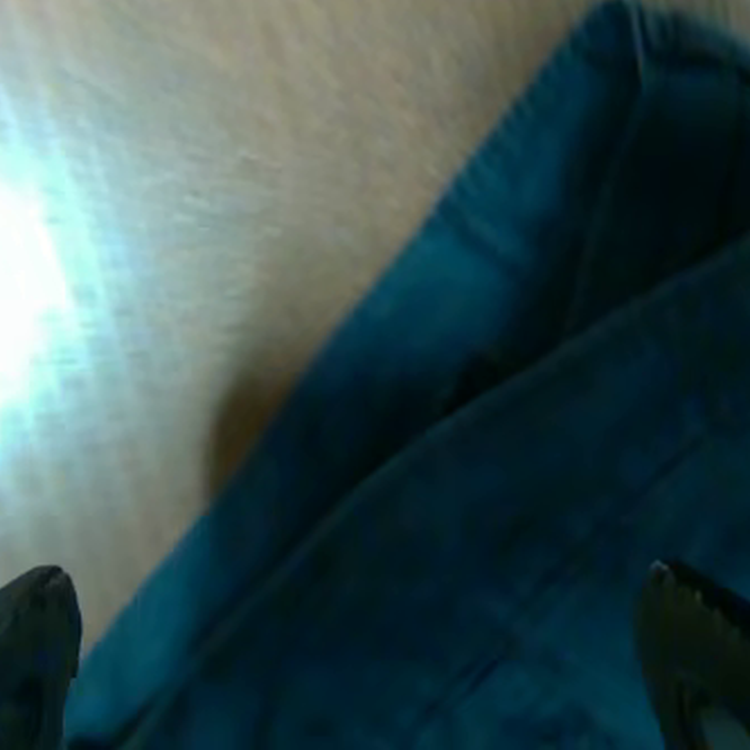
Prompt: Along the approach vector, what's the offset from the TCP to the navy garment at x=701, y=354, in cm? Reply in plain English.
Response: 6.1 cm along the approach axis.

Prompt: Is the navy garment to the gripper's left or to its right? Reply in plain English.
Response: I'm going with right.

